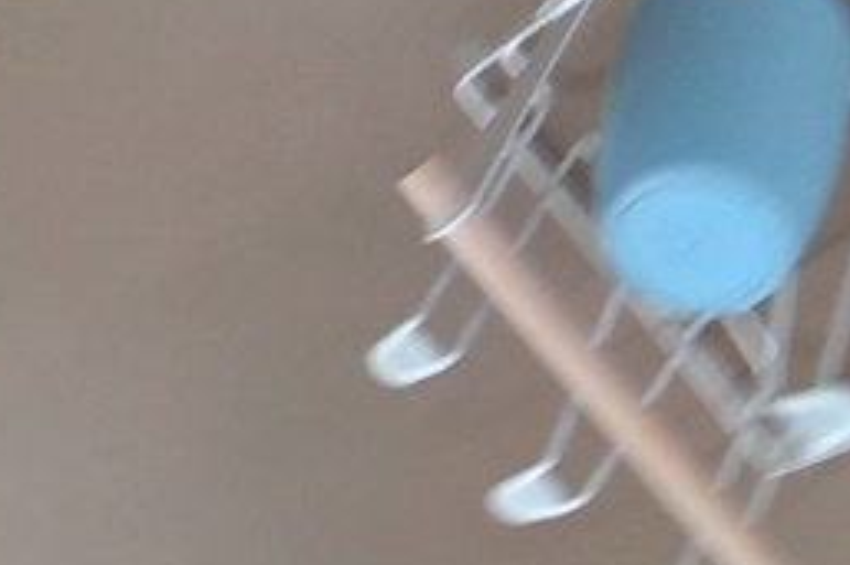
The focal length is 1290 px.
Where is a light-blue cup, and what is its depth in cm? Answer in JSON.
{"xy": [722, 140], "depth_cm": 34.2}
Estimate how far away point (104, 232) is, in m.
0.670
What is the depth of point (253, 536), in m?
0.763
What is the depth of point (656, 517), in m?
0.634
